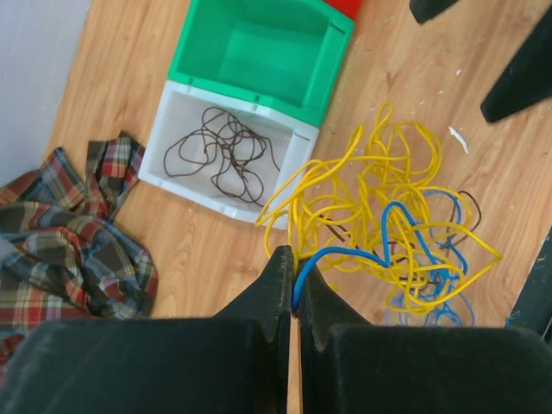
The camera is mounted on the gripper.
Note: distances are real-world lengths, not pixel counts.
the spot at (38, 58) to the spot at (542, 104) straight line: 0.668 meters.
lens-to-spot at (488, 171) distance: 0.367 meters.
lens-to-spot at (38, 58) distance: 0.575 meters.
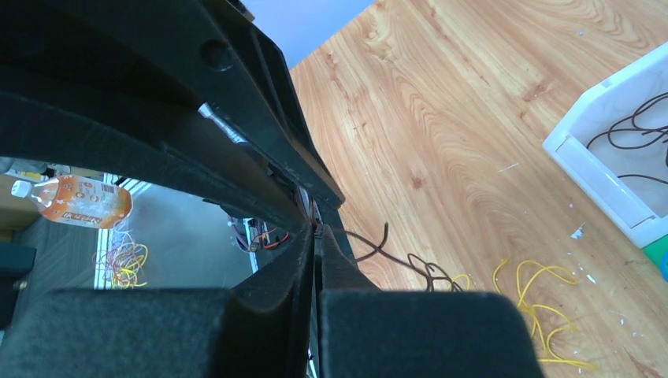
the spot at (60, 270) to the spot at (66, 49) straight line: 3.109 meters.
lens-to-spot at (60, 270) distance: 2.453 meters.
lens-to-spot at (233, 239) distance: 0.573 meters.
